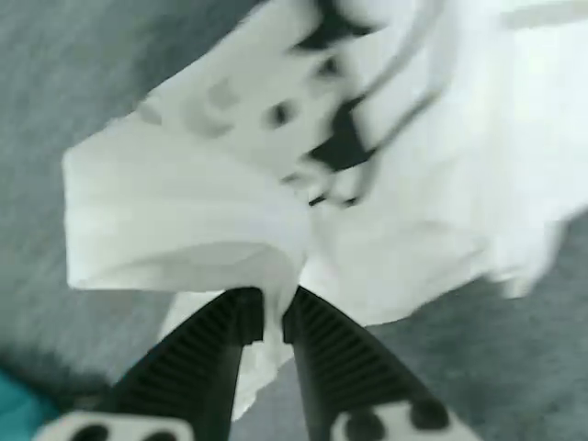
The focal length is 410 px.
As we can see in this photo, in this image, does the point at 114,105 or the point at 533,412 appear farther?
the point at 533,412

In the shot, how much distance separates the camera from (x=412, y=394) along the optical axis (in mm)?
79

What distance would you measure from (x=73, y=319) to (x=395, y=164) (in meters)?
0.173

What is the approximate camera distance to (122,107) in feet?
0.591

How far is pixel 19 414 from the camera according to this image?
0.195 m

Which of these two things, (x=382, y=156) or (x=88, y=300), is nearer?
(x=382, y=156)

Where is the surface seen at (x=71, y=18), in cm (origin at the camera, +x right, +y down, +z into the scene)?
(-9.1, -8.4, 17.1)

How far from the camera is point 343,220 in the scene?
0.168 m

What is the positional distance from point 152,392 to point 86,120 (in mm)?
141

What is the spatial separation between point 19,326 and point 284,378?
138 millimetres

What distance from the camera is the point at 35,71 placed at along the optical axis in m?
0.178

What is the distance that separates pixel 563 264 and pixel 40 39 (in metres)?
0.248

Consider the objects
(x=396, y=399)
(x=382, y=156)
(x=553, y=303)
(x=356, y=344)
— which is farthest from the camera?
(x=553, y=303)

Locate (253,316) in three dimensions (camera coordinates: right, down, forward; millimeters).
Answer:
(-11, 26, 113)

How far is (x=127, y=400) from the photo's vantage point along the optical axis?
0.080 meters

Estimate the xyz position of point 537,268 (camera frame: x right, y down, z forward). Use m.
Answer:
(0.110, 0.021, 0.188)

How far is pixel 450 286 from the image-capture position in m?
0.190

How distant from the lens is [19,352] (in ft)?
0.713

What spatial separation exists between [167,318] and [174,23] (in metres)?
0.135

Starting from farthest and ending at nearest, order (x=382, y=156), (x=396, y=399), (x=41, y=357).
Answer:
(x=41, y=357) → (x=382, y=156) → (x=396, y=399)

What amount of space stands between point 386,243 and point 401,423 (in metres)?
0.100

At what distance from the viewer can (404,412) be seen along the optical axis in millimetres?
74

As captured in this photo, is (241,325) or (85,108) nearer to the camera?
(241,325)
